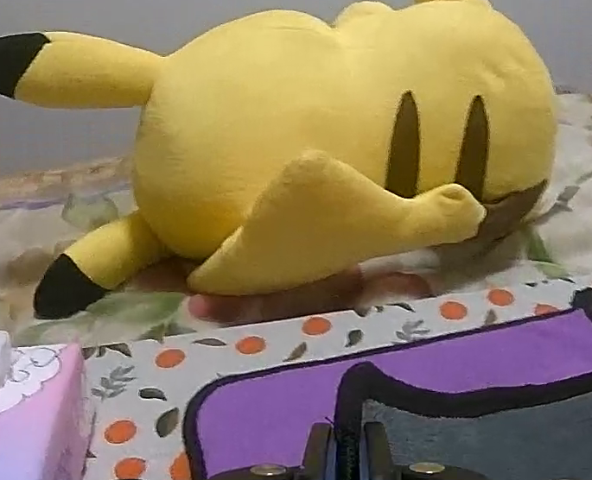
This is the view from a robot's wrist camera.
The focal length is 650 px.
i need the depth for point column 145, row 464

342 mm.

i need the depth for point column 283, row 59

511 mm.

i need the depth for point column 453, row 70

518 mm.

